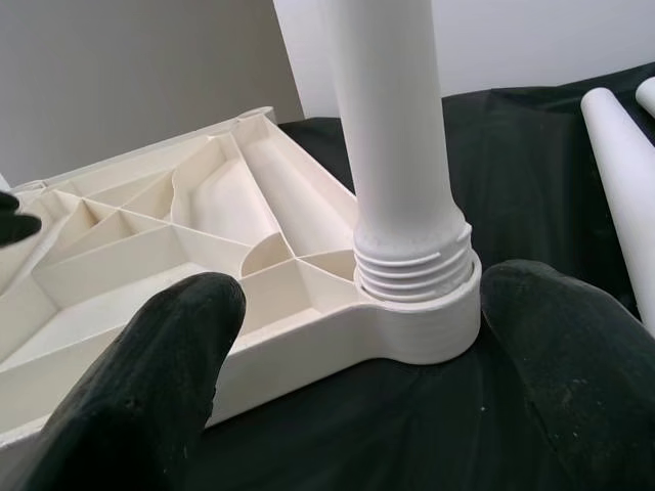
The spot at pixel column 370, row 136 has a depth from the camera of 5.5 in.
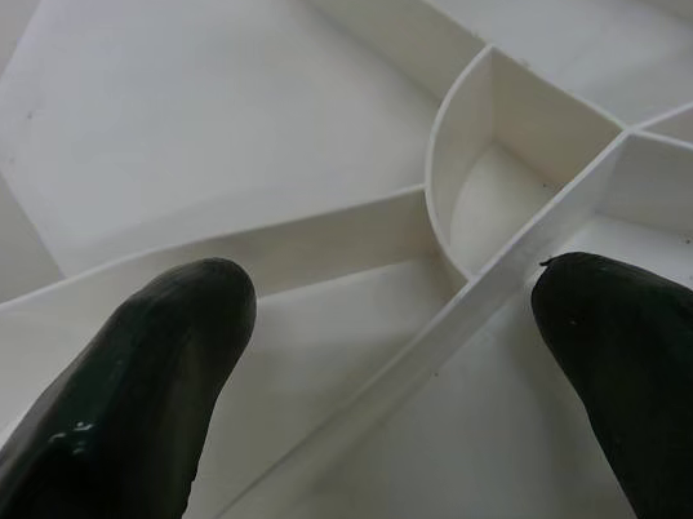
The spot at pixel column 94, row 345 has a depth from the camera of 2.6 in.
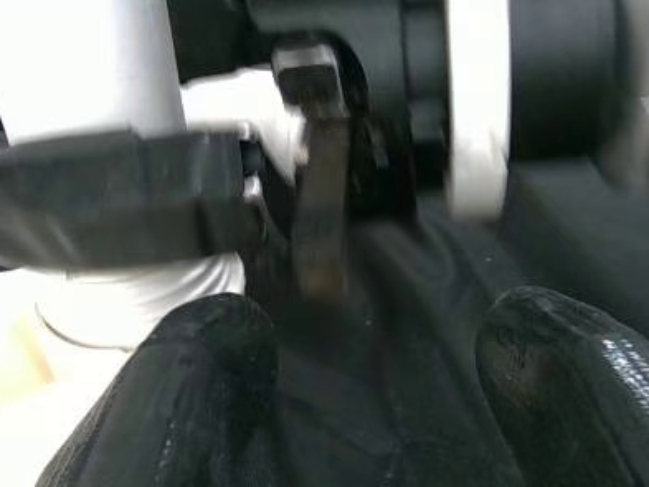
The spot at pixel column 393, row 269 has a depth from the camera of 9.8 in.
